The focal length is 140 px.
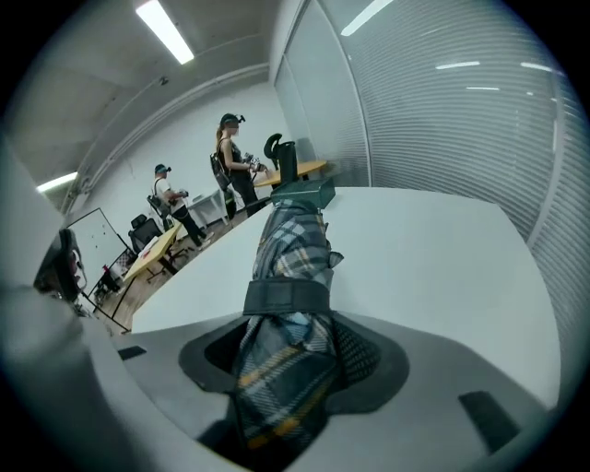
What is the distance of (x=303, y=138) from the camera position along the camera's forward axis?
176.2 cm

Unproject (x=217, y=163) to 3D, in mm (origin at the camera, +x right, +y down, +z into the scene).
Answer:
(-810, -769, 1231)

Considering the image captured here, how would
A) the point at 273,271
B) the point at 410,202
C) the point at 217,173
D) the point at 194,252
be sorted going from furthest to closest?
the point at 194,252, the point at 217,173, the point at 410,202, the point at 273,271

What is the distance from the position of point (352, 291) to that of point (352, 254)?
0.09 meters

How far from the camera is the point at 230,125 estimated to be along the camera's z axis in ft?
3.76

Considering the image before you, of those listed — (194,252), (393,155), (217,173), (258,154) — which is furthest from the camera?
(258,154)

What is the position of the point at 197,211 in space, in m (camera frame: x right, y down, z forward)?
(-1.925, -0.518, 2.396)

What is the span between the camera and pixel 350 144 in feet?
3.26

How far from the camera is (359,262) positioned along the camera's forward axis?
25.3 centimetres

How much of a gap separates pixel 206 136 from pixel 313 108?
2.04 metres

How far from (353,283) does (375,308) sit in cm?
5.6

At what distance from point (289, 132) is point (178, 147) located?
2.15 m

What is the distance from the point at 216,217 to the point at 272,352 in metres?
3.05

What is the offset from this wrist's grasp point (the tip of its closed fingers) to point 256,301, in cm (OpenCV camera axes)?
(-1.8, -1.1, -2.1)

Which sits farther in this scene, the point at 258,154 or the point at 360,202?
the point at 258,154

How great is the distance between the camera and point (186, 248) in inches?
82.27

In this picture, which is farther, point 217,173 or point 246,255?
point 217,173

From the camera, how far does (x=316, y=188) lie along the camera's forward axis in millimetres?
463

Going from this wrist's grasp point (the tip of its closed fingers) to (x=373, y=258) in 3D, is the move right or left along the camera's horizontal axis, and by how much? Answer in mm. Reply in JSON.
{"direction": "right", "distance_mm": 160}

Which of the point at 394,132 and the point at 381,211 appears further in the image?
the point at 394,132

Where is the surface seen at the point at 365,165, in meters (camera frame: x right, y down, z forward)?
(0.554, -0.572, 0.960)

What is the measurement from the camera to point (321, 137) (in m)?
1.36

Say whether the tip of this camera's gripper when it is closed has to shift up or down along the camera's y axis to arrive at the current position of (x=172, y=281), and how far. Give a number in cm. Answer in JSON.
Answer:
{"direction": "down", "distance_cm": 10.2}

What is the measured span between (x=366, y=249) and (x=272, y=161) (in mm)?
2671

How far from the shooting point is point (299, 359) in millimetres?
60

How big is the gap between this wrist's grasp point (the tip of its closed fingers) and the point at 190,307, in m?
0.32

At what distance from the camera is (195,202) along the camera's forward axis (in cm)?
219.2
